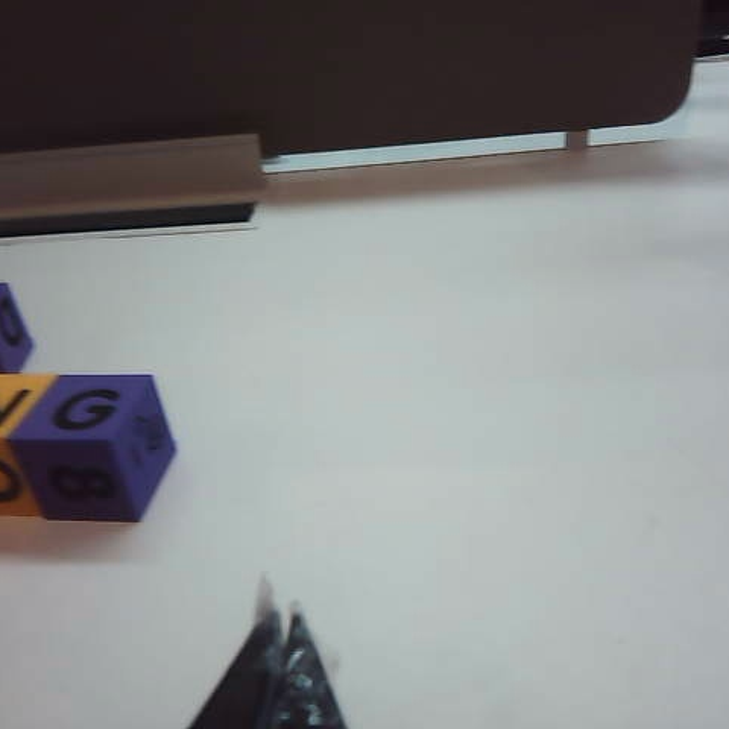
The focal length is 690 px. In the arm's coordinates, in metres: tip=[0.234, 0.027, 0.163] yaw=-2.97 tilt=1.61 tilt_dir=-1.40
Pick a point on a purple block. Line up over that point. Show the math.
Purple block: pixel (93, 447)
Going straight down, the gripper lands: below the picture
Error right in the picture ≈ -0.119 m
Error up in the picture ≈ 0.180 m
Picture right, in the arm's axes = (cos(yaw), sin(yaw)) = (cos(-2.97), sin(-2.97)) = (-0.985, -0.171)
Picture up, in the arm's axes = (-sin(yaw), cos(yaw)) = (0.171, -0.985)
Move = error right * picture right + error up * picture up = -0.119 * (-0.985, -0.171) + 0.180 * (0.171, -0.985) = (0.148, -0.157) m
Goal = tip + move = (0.234, 0.027) + (0.148, -0.157) = (0.382, -0.130) m
Length of the move = sqrt(0.148^2 + (-0.157)^2) = 0.216 m
Lined up before moving (within 0.02 m)? 0.216 >= 0.02, so no
